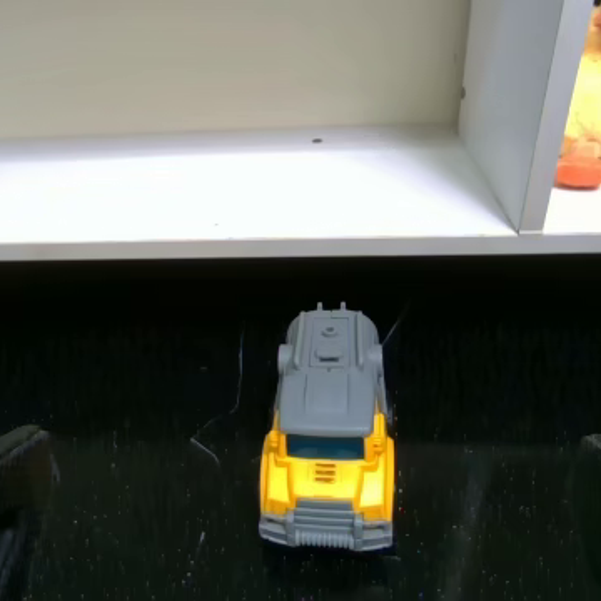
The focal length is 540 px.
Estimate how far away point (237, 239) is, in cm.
30.0
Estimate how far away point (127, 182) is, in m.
0.379
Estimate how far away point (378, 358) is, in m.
0.253
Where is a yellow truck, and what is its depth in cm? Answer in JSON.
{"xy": [329, 444], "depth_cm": 22.9}
